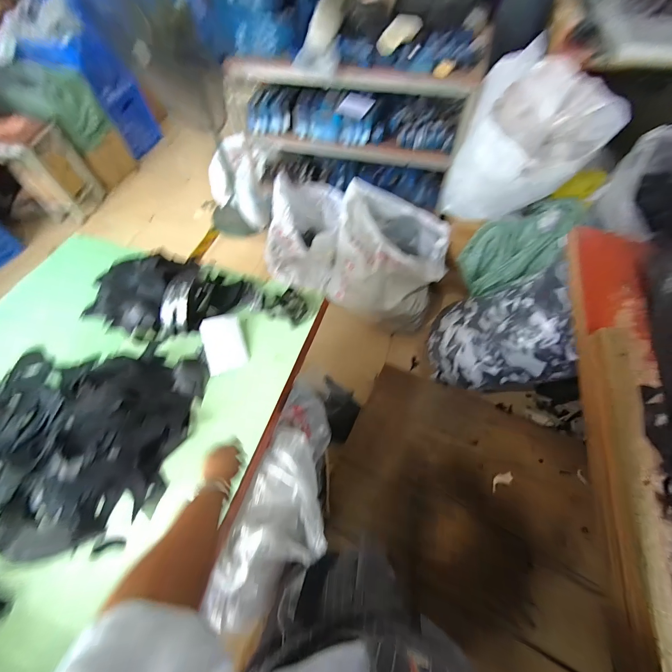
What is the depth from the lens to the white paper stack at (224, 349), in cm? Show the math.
Opposite edges: (217, 316), (232, 370)
Real size parallel to the image plane ≈ 16.5 cm
Size in pixels = √((232 − 217)² + (370 − 316)²) = 56 px
Focal length ≈ 300 px
Distance from the camera = focal length × real size / size in pixels = 300 × 16.5 / 56 = 88.4 cm
